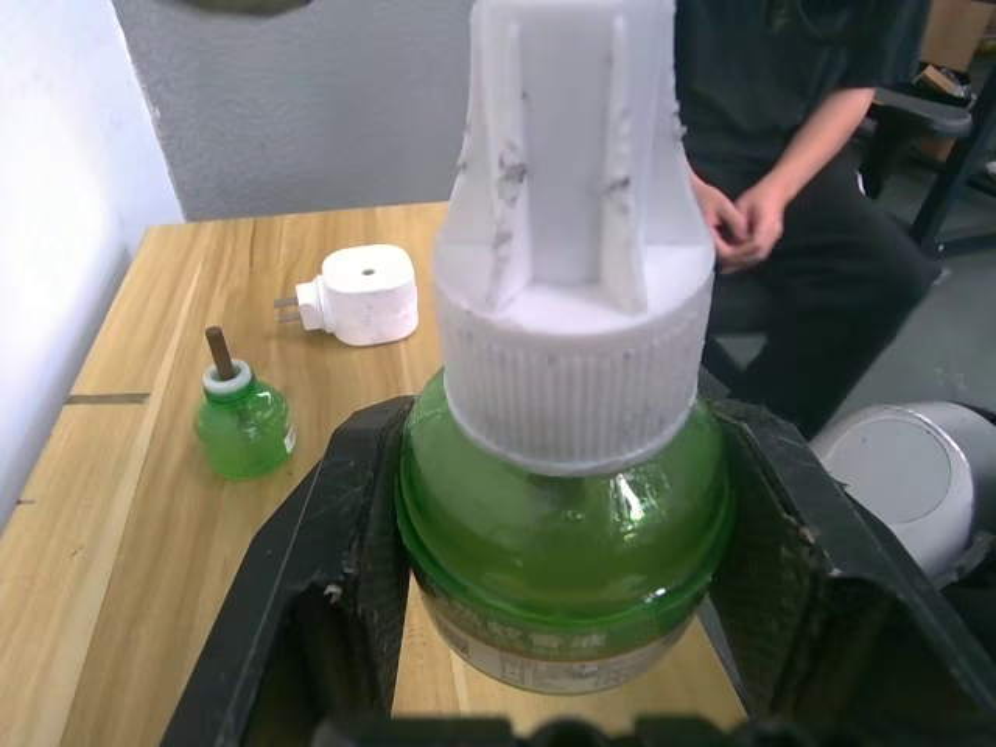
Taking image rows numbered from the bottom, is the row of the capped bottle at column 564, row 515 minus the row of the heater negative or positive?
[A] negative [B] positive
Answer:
[A]
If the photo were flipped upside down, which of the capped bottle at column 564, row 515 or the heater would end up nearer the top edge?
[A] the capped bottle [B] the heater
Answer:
[A]
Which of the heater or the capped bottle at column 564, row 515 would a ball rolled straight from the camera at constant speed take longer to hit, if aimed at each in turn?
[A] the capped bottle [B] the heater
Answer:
[B]
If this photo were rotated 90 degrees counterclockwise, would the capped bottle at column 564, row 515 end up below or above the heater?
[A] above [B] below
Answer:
[A]
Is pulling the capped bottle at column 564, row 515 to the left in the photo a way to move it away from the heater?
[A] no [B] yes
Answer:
[A]
